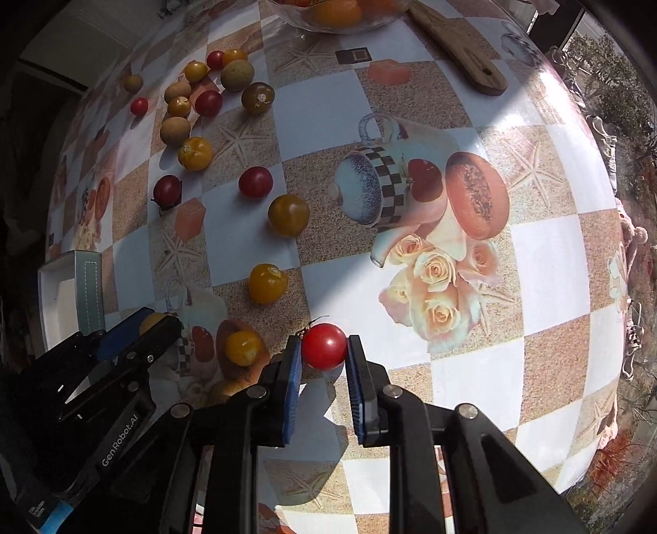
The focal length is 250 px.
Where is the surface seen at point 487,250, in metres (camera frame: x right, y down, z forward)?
(0.092, -0.016, 0.118)

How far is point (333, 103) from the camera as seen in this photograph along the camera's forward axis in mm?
135

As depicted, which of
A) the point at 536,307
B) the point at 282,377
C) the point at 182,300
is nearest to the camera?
the point at 282,377

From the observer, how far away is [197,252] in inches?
6.23

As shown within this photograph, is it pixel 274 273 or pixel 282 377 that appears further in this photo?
pixel 274 273

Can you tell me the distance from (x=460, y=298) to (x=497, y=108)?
13.4cm

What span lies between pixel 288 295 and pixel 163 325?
87 mm

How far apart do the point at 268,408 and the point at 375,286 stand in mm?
85

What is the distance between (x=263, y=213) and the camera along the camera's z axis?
0.15 meters

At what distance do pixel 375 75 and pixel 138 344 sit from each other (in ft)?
0.76

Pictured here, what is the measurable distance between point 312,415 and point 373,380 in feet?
0.27

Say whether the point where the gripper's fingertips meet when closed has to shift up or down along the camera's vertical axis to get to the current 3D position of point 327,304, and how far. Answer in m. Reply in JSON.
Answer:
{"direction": "up", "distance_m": 0.023}

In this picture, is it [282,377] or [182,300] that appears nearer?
[282,377]

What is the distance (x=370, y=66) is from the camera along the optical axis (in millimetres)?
129

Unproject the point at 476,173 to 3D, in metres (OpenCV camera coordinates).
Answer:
(0.090, -0.062, 0.118)

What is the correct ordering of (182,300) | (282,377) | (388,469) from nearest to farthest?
(282,377) → (388,469) → (182,300)

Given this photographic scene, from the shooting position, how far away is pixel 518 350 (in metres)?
0.11

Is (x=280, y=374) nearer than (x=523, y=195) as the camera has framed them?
Yes

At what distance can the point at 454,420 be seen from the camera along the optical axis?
6.1 cm

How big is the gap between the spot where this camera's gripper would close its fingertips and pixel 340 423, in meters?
0.06

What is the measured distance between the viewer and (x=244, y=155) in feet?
0.49

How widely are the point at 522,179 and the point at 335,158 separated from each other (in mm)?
119

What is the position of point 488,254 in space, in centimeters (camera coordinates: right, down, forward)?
(9.2, -1.5, 11.8)

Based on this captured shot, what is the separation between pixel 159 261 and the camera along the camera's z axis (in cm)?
16.7

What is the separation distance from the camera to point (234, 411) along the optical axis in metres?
0.06

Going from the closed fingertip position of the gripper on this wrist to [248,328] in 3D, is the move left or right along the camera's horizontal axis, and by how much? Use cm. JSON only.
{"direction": "left", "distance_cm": 4.7}

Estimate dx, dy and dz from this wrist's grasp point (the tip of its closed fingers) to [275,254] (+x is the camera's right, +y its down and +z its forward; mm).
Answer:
(-28, -52, 16)
